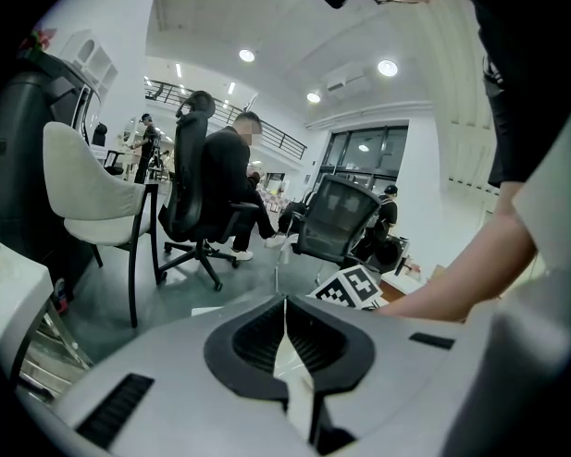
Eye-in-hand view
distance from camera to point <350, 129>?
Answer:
4.55 m
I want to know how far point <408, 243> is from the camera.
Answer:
2.37 m
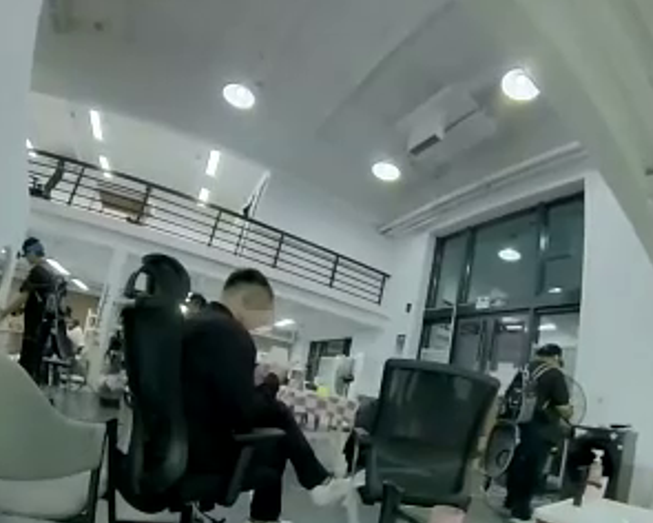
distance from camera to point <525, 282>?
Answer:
4.73 m
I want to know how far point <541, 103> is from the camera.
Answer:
4.39 m
